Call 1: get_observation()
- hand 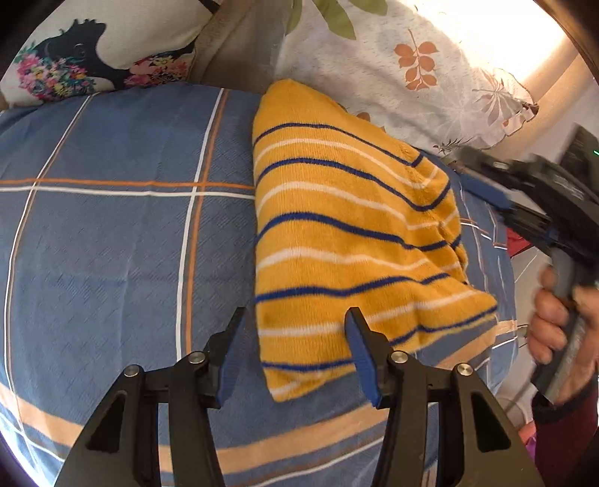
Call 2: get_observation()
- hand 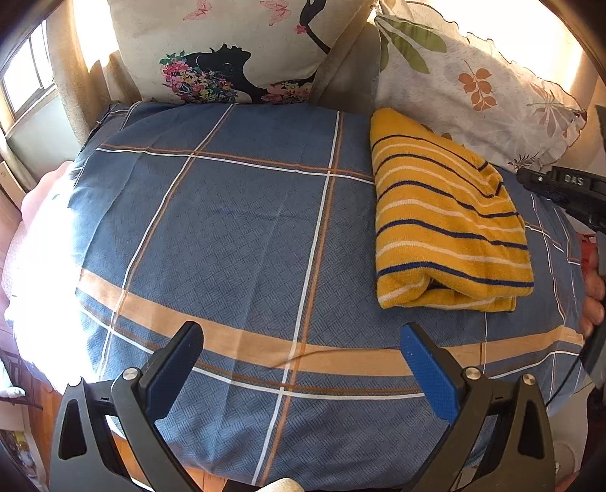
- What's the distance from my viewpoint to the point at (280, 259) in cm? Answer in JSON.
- {"result_cm": 22}
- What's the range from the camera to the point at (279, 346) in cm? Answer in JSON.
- {"result_cm": 18}
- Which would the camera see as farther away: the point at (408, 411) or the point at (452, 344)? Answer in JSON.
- {"result": "point at (452, 344)"}
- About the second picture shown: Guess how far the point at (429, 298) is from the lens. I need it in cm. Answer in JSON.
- {"result_cm": 19}
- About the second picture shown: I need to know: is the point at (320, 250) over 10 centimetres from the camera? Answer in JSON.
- {"result": true}
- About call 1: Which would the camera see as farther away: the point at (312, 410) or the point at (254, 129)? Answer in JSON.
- {"result": "point at (254, 129)"}
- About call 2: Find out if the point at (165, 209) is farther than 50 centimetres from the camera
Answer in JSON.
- {"result": false}
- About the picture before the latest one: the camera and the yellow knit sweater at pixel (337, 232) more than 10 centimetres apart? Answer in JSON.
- {"result": true}
